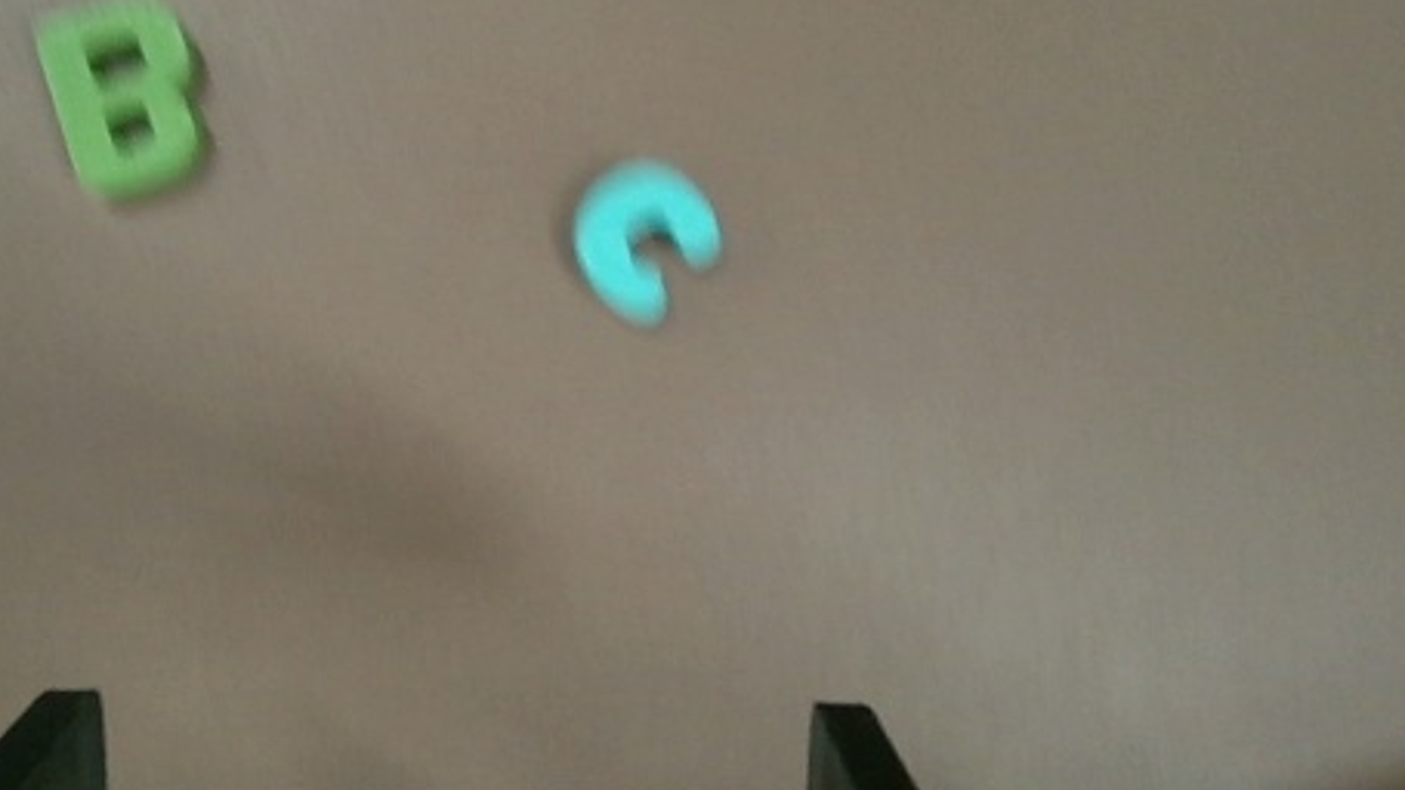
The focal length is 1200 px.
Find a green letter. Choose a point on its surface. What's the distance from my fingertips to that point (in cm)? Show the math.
Where the fingertips would meet: at (459, 758), depth ≈ 16.4 cm
Green letter: at (125, 69), depth ≈ 21.0 cm
Ahead = object depth - fingertip depth = 21.0 - 16.4 = 4.6 cm
Right of the fingertips ≈ -6.2 cm
Down from the fingertips ≈ -10.4 cm
Total distance = sqrt(ahead^2 + right^2 + down^2) = sqrt(4.6^2 + (-6.2)^2 + (-10.4)^2) = 13.0 cm
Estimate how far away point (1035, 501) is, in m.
0.226
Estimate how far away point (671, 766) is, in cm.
22.0
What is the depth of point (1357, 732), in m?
0.231
